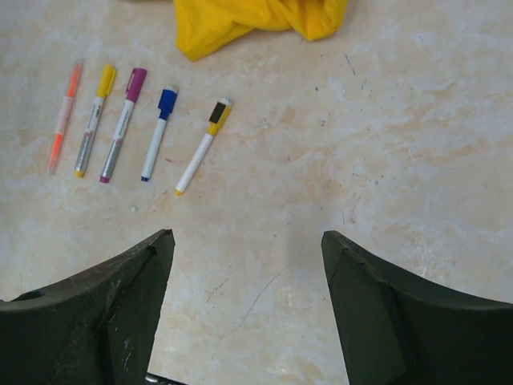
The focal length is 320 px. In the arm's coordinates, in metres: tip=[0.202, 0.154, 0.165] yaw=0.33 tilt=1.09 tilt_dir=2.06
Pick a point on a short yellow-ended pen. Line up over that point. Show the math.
Short yellow-ended pen: at (223, 107)
Spot straight below the gripper: (299, 247)
Gap right in the picture ≈ -0.072 m
Gap up in the picture ≈ 0.141 m
Picture right, in the arm's axes = (cos(yaw), sin(yaw)) = (cos(0.33), sin(0.33)) = (0.946, 0.324)
Picture up, in the arm's axes = (-sin(yaw), cos(yaw)) = (-0.324, 0.946)
Move = gap right × picture right + gap up × picture up = -0.072 × (0.946, 0.324) + 0.141 × (-0.324, 0.946) = (-0.114, 0.110) m
Goal = tip + move = (0.202, 0.154) + (-0.114, 0.110) = (0.088, 0.264) m
Length of the move = √((-0.114)² + 0.110²) = 0.158 m
Lined up already (within 0.02 m)? 0.158 ≥ 0.02, so no
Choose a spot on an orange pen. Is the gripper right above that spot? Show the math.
Orange pen: at (66, 106)
Spot straight below the gripper: (299, 247)
Gap right in the picture ≈ -0.292 m
Gap up in the picture ≈ 0.178 m
Picture right, in the arm's axes = (cos(yaw), sin(yaw)) = (cos(0.33), sin(0.33)) = (0.946, 0.324)
Picture up, in the arm's axes = (-sin(yaw), cos(yaw)) = (-0.324, 0.946)
Move = gap right × picture right + gap up × picture up = -0.292 × (0.946, 0.324) + 0.178 × (-0.324, 0.946) = (-0.334, 0.074) m
Goal = tip + move = (0.202, 0.154) + (-0.334, 0.074) = (-0.132, 0.228) m
Length of the move = √((-0.334)² + 0.074²) = 0.342 m
Lined up (within 0.02 m)? 0.342 ≥ 0.02, so no
